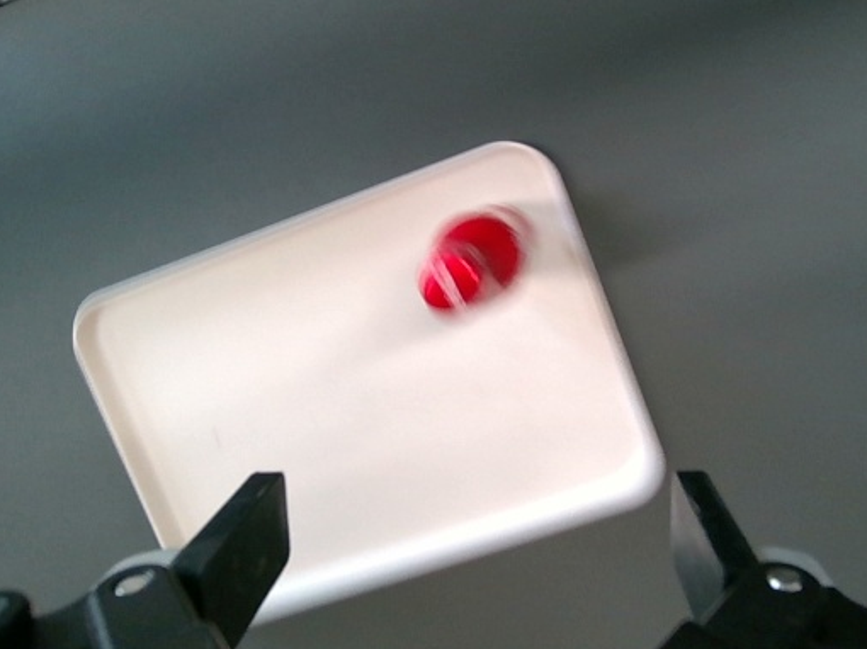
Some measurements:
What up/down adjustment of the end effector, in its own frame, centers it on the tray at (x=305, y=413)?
The TCP, moving up or down in the end effector's frame to center on the tray at (x=305, y=413), needs to go 10.0 cm down.
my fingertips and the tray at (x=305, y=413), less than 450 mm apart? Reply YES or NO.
YES.
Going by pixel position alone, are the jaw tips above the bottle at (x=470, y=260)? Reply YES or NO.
NO.
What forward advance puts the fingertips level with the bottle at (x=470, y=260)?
The approach depth from the fingertips to the bottle at (x=470, y=260) is about 18.4 cm.
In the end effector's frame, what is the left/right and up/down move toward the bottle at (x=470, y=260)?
In gripper coordinates, pointing the fingers straight at the bottle at (x=470, y=260) calls for a shift of 1.4 cm to the left and 2.9 cm up.
